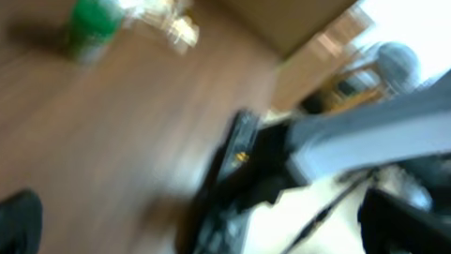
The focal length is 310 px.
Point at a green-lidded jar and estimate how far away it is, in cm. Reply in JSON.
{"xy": [97, 14], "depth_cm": 42.0}
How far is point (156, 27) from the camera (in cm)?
61.4
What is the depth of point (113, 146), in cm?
41.9
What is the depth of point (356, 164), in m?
0.326
